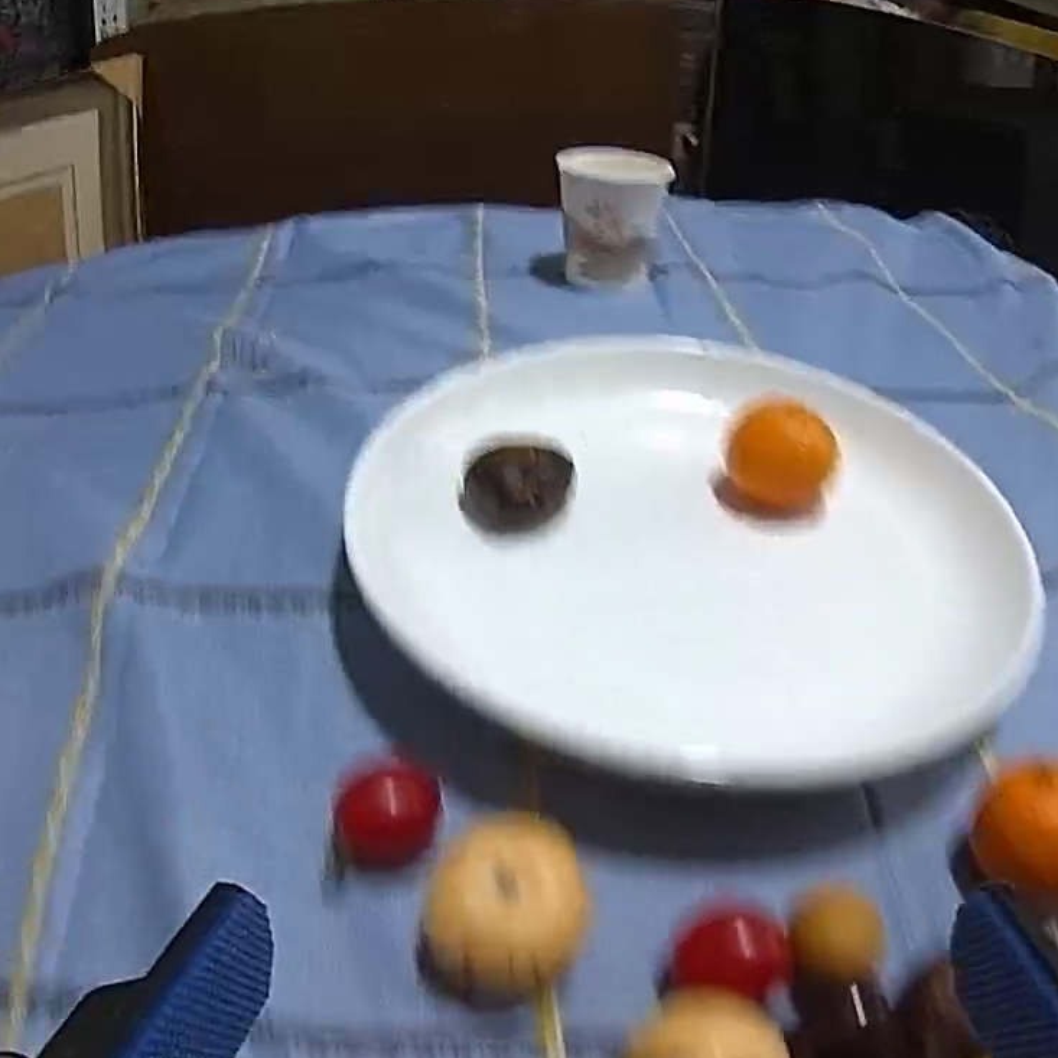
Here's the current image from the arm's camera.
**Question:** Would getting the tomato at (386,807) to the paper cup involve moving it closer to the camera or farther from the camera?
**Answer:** farther

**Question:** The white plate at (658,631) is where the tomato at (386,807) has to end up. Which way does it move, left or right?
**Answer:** right

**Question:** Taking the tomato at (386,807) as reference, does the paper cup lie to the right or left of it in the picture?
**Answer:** right

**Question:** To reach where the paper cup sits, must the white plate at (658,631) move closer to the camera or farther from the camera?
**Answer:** farther

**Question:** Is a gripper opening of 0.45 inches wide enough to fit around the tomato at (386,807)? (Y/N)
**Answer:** N

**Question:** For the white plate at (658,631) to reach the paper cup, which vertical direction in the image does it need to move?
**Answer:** up

